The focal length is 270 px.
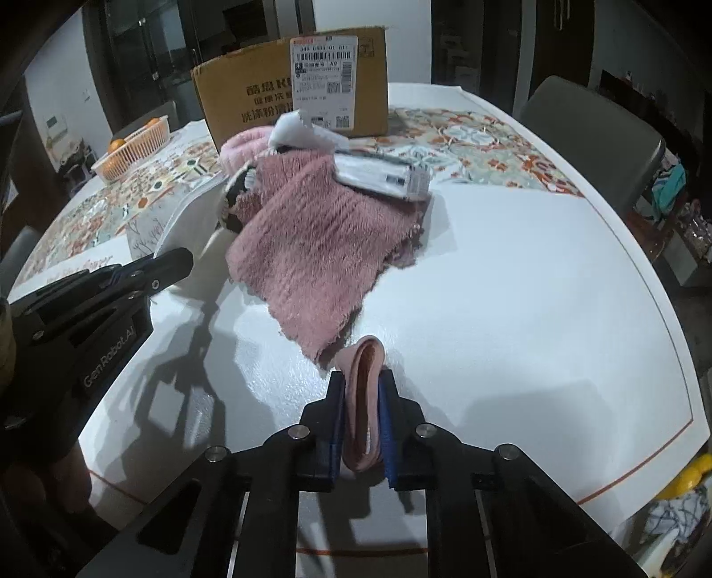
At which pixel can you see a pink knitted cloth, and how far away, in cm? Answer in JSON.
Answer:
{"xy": [321, 240], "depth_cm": 15.1}

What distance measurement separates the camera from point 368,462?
0.099 metres

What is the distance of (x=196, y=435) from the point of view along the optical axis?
0.117 m

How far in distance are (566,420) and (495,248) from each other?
124 mm

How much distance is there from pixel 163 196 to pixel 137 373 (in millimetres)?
175

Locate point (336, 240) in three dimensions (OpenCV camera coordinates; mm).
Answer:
(-14, -38, 153)

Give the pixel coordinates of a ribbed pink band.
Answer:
[364, 391]

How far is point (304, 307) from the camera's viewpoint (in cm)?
14.7

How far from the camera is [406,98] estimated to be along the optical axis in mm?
437

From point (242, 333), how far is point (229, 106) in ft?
0.940

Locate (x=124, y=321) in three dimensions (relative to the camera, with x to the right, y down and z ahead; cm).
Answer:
(-8.5, 0.5, 7.1)

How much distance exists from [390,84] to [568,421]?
769 mm

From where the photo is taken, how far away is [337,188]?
0.498ft

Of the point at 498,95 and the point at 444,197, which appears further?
the point at 498,95

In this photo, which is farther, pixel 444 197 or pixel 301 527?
pixel 444 197

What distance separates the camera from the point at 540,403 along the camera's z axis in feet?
0.376

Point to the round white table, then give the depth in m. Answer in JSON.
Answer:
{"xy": [534, 311], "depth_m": 0.145}

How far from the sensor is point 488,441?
0.109 m

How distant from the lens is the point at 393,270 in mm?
169
